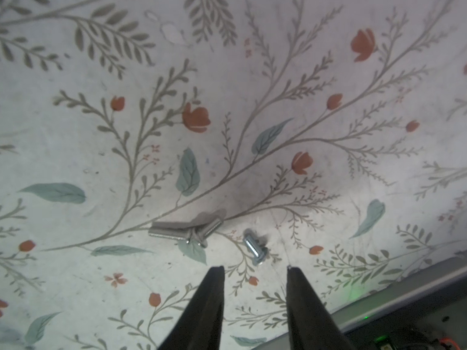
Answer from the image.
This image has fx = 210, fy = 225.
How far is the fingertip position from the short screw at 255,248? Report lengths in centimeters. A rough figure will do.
2 cm

